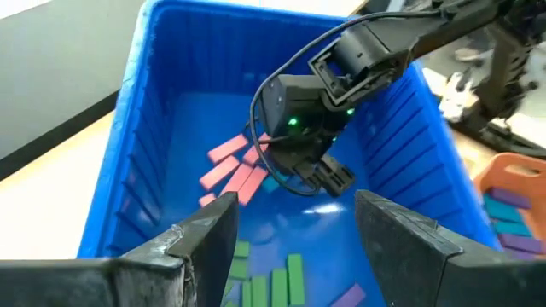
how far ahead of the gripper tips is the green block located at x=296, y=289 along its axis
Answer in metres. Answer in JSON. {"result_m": 0.23}
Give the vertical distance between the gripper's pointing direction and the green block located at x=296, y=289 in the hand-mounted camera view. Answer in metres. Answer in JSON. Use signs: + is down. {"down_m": 0.28}
